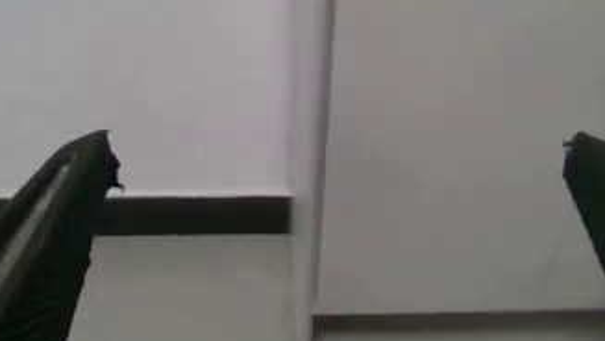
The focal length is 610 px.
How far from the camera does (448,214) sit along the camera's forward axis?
0.59 metres

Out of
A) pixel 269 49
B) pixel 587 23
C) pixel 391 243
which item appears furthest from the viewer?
pixel 269 49

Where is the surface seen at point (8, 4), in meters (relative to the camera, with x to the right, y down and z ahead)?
(-0.348, -0.195, 0.697)

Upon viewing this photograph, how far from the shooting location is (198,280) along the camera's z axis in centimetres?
85.8

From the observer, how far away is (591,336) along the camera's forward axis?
805 millimetres

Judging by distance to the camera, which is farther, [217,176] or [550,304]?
[217,176]

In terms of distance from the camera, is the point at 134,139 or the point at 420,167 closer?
the point at 420,167

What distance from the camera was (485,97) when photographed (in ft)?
1.66

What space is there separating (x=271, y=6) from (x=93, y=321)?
47.3 cm

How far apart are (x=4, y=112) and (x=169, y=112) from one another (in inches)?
8.41

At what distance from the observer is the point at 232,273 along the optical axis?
870 millimetres

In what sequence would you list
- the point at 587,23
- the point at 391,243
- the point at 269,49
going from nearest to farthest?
the point at 587,23 → the point at 391,243 → the point at 269,49

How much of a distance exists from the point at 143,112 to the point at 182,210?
168mm

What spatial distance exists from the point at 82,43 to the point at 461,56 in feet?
1.56

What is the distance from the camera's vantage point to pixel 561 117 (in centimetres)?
52.2

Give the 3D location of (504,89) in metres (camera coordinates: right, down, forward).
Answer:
(0.167, -0.067, 0.502)

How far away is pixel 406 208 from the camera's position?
577mm

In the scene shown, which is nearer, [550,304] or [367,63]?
[367,63]

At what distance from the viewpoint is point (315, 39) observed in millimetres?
463

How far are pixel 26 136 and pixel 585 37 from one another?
680mm

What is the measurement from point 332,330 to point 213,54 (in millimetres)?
392

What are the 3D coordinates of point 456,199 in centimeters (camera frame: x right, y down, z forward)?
(14.4, 2.7, 57.4)

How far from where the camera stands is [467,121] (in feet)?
1.70
